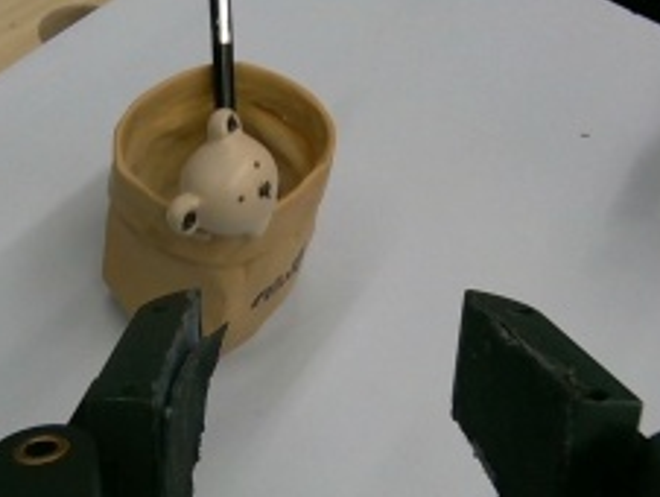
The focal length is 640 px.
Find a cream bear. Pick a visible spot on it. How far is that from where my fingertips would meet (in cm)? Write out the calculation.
Where the fingertips would meet: at (331, 343), depth ≈ 11.4 cm
Cream bear: at (223, 191), depth ≈ 16.6 cm
Ahead = object depth - fingertip depth = 16.6 - 11.4 = 5.2 cm
Right of the fingertips ≈ -2.4 cm
Down from the fingertips ≈ -3.6 cm
Distance = sqrt(ahead^2 + right^2 + down^2) = sqrt(5.2^2 + (-2.4)^2 + (-3.6)^2) = 6.8 cm
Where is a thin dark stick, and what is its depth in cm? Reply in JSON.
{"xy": [223, 21], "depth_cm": 21.4}
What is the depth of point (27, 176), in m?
0.283
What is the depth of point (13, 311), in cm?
24.8
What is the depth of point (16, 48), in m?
0.355
